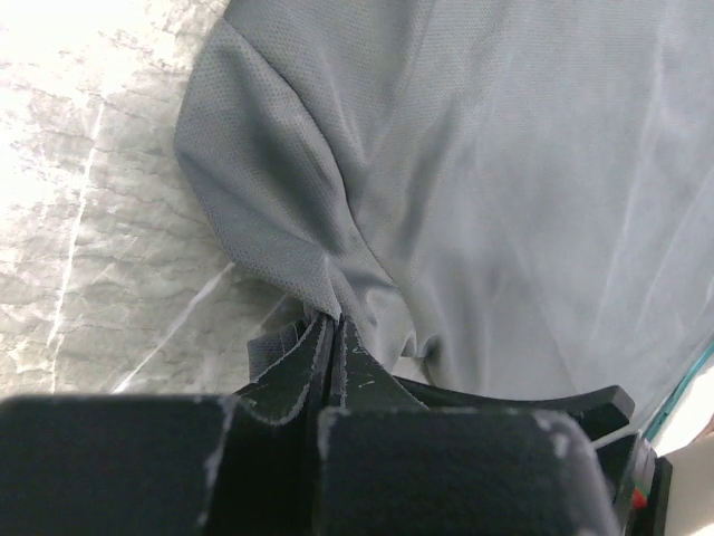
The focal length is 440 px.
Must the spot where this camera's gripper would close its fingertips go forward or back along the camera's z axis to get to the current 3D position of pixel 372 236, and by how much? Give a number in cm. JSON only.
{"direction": "forward", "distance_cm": 4.6}

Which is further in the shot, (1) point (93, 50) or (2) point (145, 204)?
(2) point (145, 204)

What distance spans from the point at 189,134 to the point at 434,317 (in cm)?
14.3

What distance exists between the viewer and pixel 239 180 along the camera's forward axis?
15.7cm

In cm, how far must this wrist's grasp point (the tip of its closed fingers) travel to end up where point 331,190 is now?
5.2

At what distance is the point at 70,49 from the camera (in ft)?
0.408

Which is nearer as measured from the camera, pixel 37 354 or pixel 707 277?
pixel 37 354

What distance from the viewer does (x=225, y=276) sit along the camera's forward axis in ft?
0.572

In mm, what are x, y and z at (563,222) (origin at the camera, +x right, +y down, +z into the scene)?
(129, -30, 268)

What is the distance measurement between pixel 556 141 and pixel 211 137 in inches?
7.26

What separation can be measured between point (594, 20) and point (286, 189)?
18.4 cm

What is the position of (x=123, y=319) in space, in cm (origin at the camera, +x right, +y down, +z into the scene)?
(-8.6, 1.8, 16.1)

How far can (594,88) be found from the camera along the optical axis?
9.35 inches

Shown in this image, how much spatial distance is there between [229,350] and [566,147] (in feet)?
0.685

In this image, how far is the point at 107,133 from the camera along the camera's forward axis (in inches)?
5.37

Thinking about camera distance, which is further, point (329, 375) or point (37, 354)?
point (37, 354)

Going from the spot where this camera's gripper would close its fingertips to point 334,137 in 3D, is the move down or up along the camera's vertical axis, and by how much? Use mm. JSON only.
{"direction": "up", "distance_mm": 67}

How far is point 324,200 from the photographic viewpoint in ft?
0.554

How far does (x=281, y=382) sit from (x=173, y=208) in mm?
96

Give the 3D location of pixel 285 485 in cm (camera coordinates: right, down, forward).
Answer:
(-0.9, 2.8, 5.6)

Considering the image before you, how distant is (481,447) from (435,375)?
230 mm

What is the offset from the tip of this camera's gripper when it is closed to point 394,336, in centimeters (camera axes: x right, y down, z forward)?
(2.5, 1.4, 6.0)

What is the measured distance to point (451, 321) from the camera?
243 millimetres

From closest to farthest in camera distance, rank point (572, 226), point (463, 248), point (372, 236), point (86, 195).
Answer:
1. point (86, 195)
2. point (372, 236)
3. point (463, 248)
4. point (572, 226)

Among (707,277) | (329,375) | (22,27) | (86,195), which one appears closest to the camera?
(329,375)

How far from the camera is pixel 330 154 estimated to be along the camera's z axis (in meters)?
0.165

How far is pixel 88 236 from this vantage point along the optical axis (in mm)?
145
